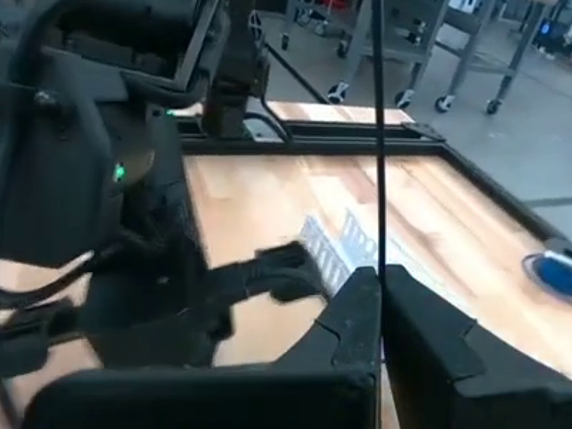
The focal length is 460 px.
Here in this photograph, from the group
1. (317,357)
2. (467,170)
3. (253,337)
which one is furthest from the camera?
(467,170)

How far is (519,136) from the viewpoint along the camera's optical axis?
125.82 inches

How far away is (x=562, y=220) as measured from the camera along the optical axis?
2311 mm

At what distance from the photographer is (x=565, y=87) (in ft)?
14.79

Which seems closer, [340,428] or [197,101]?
[340,428]

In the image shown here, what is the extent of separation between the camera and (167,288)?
0.22 meters

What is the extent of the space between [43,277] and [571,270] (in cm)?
52.3

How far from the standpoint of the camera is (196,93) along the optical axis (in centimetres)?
21.8

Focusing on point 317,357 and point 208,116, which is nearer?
point 317,357

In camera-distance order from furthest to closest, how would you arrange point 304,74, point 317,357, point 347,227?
point 304,74
point 347,227
point 317,357

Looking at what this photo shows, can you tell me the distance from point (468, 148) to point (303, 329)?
2.72 meters

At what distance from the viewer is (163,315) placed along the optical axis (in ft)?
0.69

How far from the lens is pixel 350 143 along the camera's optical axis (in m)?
0.67

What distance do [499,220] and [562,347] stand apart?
0.22 metres

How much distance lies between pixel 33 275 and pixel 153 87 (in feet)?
0.82

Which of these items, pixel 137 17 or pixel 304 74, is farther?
pixel 304 74

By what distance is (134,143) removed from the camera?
0.20 meters

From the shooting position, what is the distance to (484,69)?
10.809 ft

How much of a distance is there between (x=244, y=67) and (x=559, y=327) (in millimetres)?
447

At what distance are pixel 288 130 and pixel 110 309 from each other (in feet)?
1.47

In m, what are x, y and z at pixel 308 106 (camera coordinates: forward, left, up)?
(0.801, -0.041, 0.188)

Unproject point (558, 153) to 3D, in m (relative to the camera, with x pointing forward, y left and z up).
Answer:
(3.089, -1.934, 0.434)

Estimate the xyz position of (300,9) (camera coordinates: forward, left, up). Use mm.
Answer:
(3895, -126, 1747)
